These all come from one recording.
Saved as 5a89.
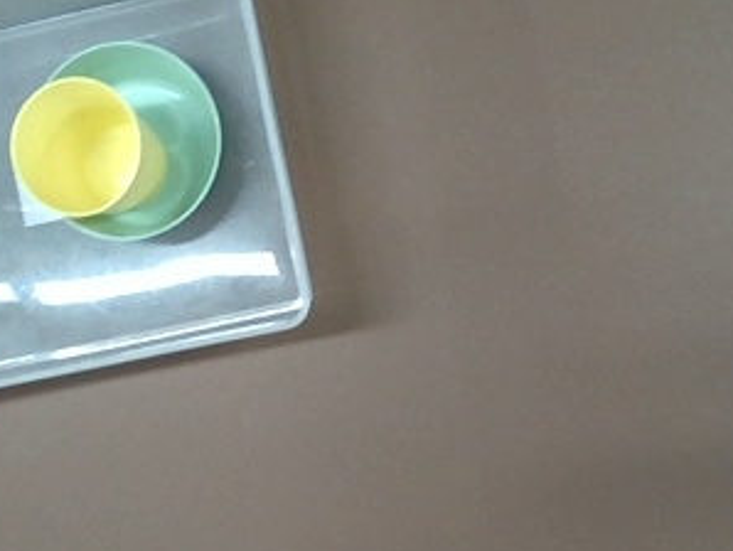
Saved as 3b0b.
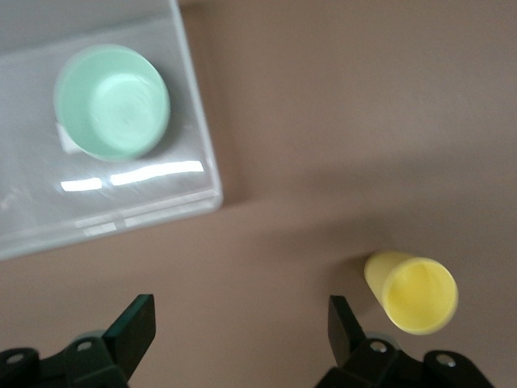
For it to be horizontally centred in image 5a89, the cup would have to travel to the right.
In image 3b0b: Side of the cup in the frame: right.
